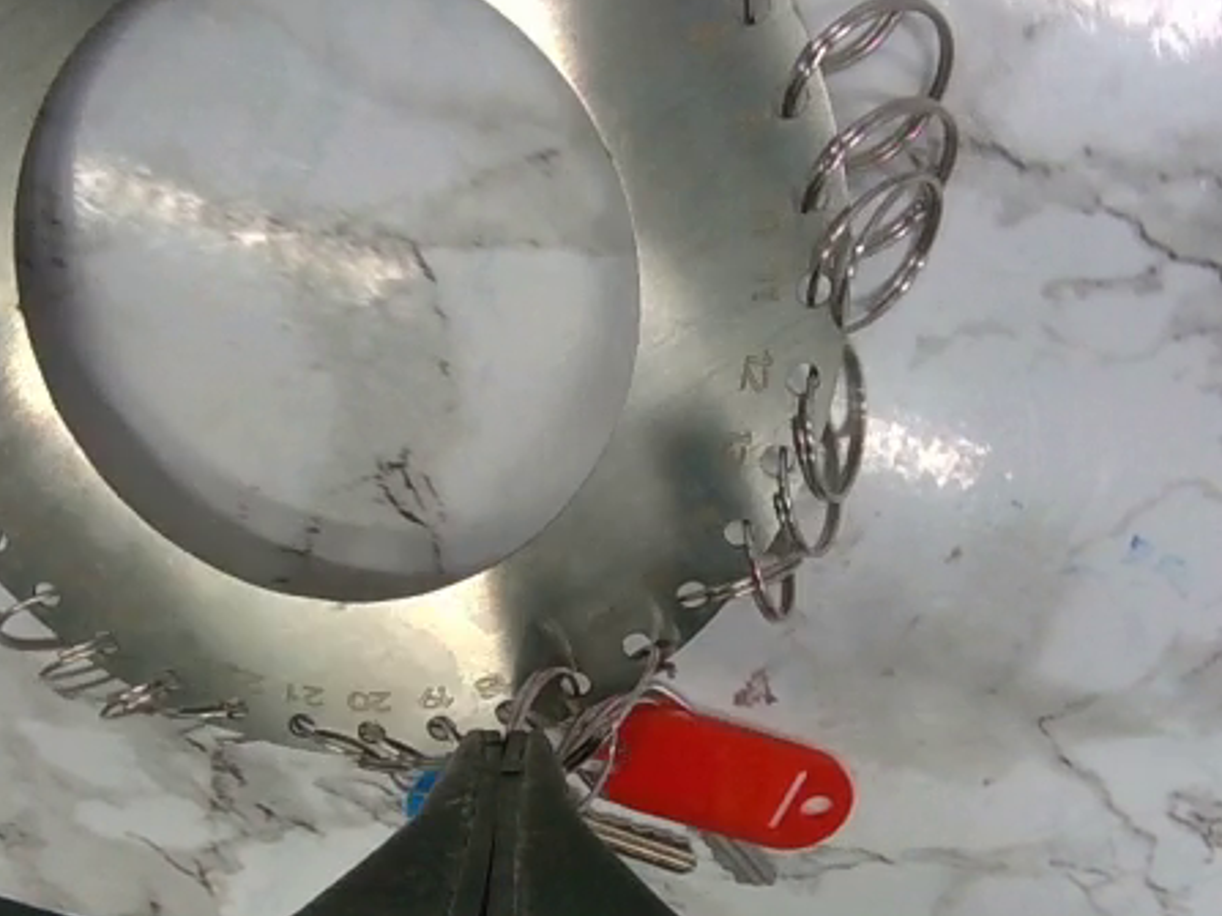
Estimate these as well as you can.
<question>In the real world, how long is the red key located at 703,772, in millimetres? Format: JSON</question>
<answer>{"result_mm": 46}</answer>
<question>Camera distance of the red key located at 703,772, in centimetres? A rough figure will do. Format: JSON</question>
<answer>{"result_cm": 19}</answer>
